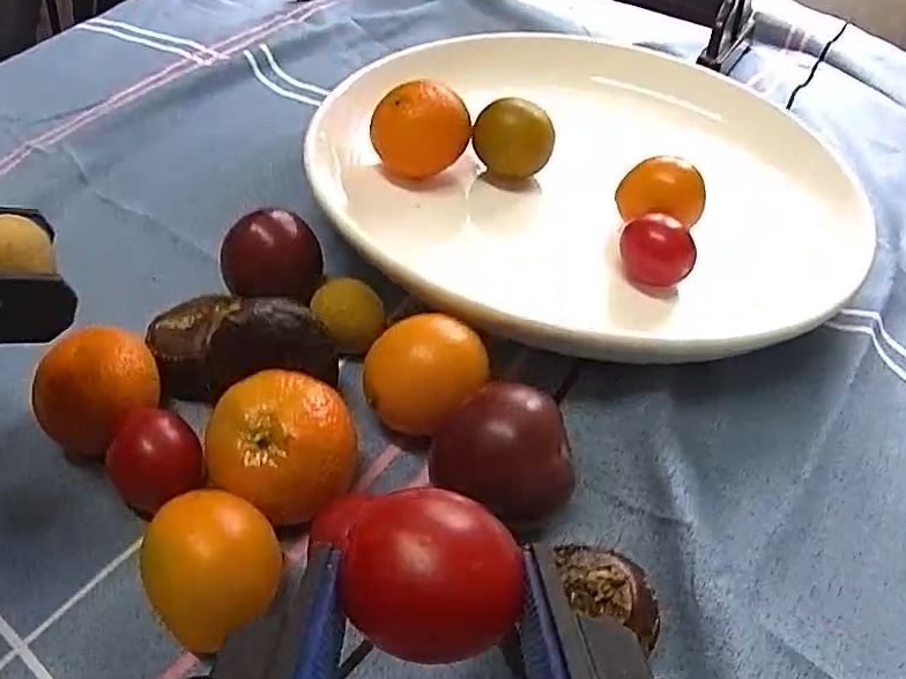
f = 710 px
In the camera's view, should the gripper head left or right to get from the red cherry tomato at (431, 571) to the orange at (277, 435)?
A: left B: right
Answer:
A: left
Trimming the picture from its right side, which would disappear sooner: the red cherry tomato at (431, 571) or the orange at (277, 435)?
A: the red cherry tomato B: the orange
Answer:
A: the red cherry tomato
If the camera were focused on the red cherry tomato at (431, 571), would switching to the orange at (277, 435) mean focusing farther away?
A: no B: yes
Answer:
B: yes
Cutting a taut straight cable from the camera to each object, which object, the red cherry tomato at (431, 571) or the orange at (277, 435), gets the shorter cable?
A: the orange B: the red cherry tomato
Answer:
B: the red cherry tomato
